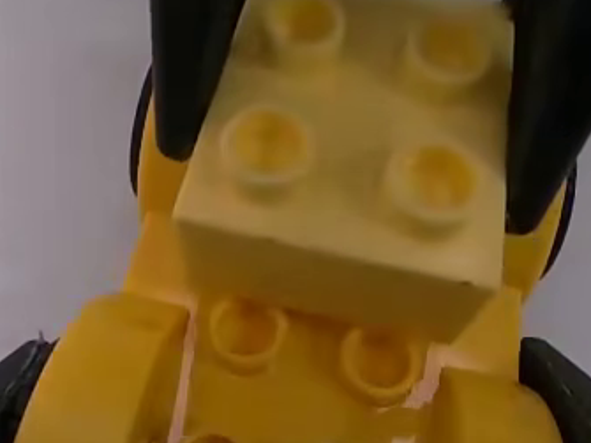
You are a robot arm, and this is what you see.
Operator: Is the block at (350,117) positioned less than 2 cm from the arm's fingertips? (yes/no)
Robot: No
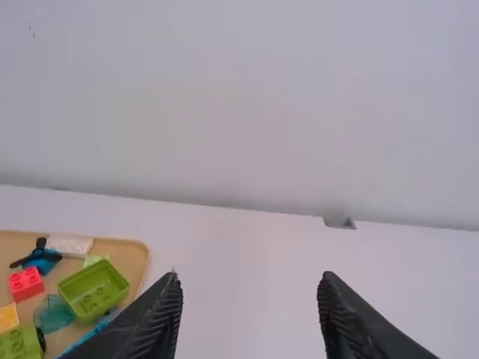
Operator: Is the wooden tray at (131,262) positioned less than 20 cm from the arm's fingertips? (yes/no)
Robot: No
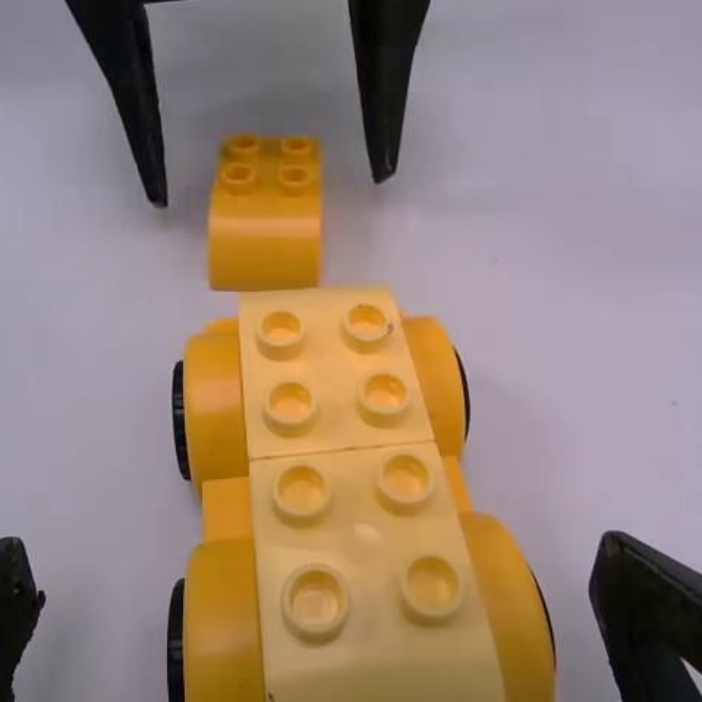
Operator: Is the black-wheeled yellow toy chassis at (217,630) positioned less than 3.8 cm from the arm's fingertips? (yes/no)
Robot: Yes
